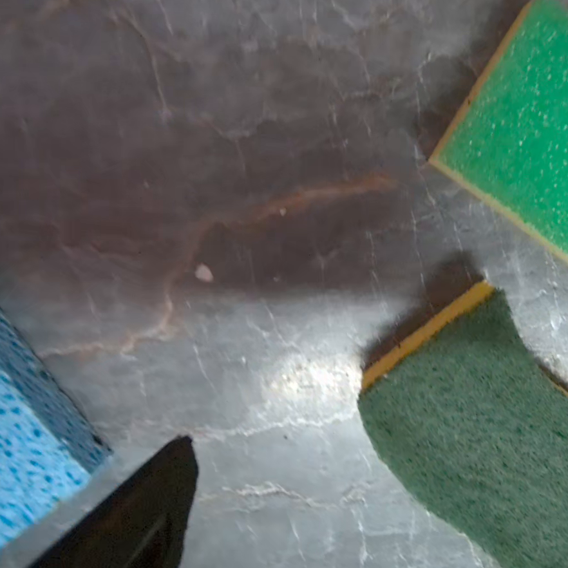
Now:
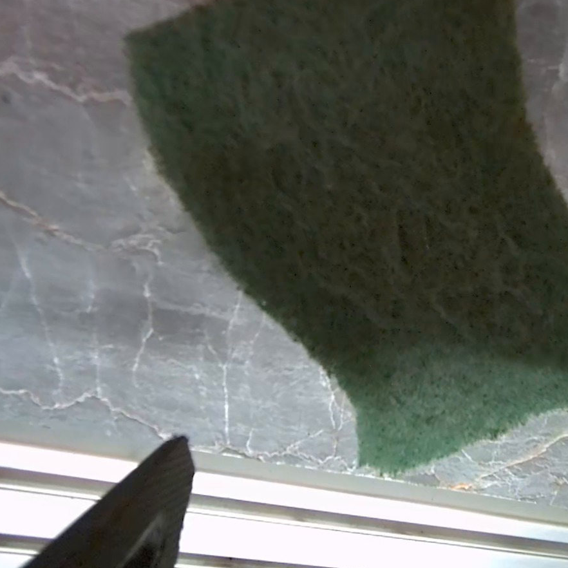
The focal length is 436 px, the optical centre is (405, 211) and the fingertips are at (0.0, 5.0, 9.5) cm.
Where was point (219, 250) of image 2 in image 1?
[411, 490]
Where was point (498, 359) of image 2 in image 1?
out of view
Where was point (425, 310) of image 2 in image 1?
[525, 491]
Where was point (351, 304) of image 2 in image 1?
[484, 500]
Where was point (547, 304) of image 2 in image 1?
out of view
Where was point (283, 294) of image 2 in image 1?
[447, 504]
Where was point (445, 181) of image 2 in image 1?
[512, 416]
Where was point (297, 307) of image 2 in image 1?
[456, 510]
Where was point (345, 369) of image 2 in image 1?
[492, 543]
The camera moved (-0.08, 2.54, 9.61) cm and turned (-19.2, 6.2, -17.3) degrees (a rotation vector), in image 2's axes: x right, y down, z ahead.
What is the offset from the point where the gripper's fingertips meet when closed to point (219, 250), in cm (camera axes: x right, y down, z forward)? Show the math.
In image 1: (411, 490)
Lens distortion: small, but non-square pixels can throw off triangulation
Depth ≈ 8.2 cm
Right of the camera = (x − centre x) × depth ÷ focal length = (219 − 405) × 8.2 ÷ 436 = -3.5 cm
Down from the camera = (y − centre y) × depth ÷ focal length = (250 − 211) × 8.2 ÷ 436 = 0.7 cm
From the fingertips = (right, down, depth) − fingertips = (-3.5, 0.7, 8.2) − (0.0, 5.0, 9.5) = (-3.5, -4.3, -1.3) cm
If I closed now, would that point be between the fingertips? no
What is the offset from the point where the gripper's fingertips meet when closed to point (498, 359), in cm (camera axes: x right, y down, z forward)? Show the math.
In image 1: out of view, so can't triangulate
Depth ≈ 10.3 cm
Right of the camera ≈ 2.2 cm
Down from the camera ≈ 3.3 cm
From the fingertips = (right, down, depth) − fingertips = (2.2, 3.3, 10.3) − (0.0, 5.0, 9.5) = (2.2, -1.7, 0.8) cm
If I closed now, would that point be between the fingertips? maybe
